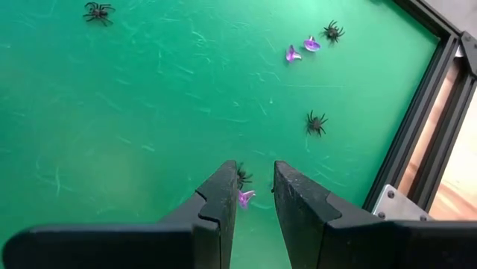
<question>To keep clear of the lone spider at pixel (316, 123), should the operator jog the gripper to the right or left, as seen in the camera image?
(1) right (2) left</question>
<answer>(2)</answer>
<question>If you flipped this picture across its vertical axis, on which side of the purple trinket at pixel (244, 198) would the lone spider at pixel (316, 123) be: left or right?
(1) left (2) right</question>
<answer>(1)</answer>
